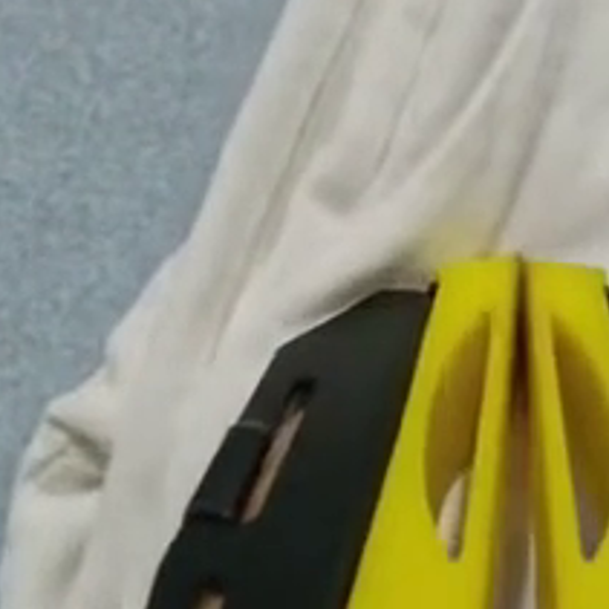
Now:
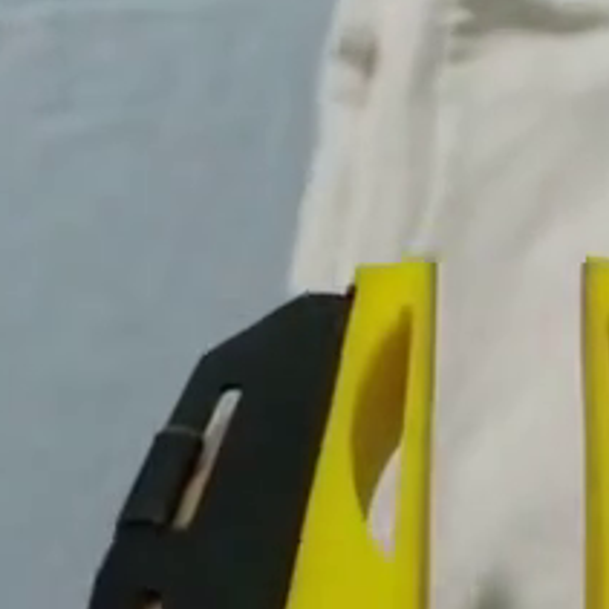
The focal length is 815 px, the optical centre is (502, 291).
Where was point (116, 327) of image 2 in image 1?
out of view
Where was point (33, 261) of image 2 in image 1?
out of view
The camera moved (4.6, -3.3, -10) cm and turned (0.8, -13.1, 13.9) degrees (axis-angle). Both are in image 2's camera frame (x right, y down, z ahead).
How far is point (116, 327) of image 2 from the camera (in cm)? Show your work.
Same point in image 1: out of view, so can't triangulate
Depth ≈ 24.0 cm
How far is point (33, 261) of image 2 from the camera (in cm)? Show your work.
Same point in image 1: out of view, so can't triangulate
Depth ≈ 24.1 cm
